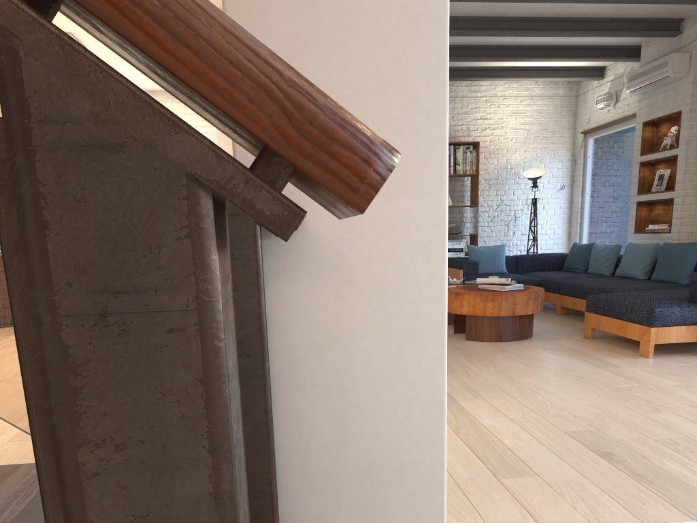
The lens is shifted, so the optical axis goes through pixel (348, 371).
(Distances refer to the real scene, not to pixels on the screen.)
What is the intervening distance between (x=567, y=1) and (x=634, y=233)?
2.95 m

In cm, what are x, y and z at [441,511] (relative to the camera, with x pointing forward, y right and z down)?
(143, 22, 34)

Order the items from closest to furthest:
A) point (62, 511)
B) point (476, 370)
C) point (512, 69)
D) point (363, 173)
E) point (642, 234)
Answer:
point (363, 173) < point (62, 511) < point (476, 370) < point (642, 234) < point (512, 69)

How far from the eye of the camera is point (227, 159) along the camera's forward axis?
0.90ft

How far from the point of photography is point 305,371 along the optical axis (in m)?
1.32

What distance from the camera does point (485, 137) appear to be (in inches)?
337

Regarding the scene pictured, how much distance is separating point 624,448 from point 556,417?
514 mm

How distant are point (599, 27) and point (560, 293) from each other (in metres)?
2.73

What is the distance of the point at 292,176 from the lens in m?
0.33

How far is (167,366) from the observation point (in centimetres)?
29

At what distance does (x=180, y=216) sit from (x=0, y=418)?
0.52 ft

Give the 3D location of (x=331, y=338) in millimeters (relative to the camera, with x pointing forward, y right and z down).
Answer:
(1306, -37, -75)

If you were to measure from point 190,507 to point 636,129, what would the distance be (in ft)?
26.5

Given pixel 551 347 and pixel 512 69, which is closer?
pixel 551 347

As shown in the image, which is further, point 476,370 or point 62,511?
point 476,370

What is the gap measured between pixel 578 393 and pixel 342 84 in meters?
2.93

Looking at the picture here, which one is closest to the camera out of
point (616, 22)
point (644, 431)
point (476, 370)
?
point (644, 431)

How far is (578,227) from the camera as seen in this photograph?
8.79 metres

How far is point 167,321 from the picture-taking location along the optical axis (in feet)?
0.94

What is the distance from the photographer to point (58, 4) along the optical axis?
0.30 metres

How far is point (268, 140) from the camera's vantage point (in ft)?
0.87

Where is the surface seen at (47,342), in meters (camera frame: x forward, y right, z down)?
(0.28, -0.14, -0.01)

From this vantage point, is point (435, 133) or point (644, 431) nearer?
point (435, 133)
